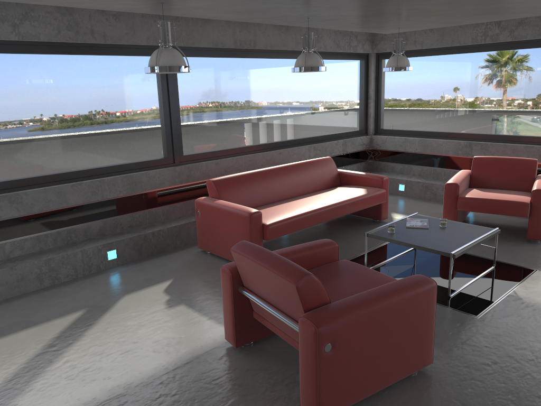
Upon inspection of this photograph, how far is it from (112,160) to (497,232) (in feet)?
14.3

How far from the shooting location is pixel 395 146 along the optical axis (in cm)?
852

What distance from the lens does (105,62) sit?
17.6ft

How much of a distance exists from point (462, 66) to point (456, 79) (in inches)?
8.7

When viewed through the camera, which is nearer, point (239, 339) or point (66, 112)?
point (239, 339)

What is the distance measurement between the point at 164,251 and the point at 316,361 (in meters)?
3.52

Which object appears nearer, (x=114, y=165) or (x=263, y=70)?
(x=114, y=165)

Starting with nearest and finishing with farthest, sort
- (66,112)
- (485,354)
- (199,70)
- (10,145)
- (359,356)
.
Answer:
(359,356)
(485,354)
(10,145)
(66,112)
(199,70)

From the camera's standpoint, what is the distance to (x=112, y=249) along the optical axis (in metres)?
5.28

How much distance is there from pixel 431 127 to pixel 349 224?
109 inches

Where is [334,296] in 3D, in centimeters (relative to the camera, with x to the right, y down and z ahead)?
(44, 65, 326)

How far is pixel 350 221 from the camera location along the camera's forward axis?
6.80 metres

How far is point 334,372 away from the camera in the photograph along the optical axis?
2689 mm

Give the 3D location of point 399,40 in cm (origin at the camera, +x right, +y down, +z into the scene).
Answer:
(173, -217, 626)

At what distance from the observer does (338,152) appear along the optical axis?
27.2 feet

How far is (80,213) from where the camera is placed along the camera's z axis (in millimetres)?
5295

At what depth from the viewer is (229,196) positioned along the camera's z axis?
222 inches

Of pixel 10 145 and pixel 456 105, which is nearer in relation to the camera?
pixel 10 145

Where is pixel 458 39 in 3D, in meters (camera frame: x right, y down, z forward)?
(2.94, -2.55, 7.34)

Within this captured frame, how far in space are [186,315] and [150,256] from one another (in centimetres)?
168

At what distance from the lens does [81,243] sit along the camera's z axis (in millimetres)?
5251

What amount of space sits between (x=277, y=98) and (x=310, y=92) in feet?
2.54

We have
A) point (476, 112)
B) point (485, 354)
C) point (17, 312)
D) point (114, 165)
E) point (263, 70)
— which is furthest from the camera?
point (476, 112)
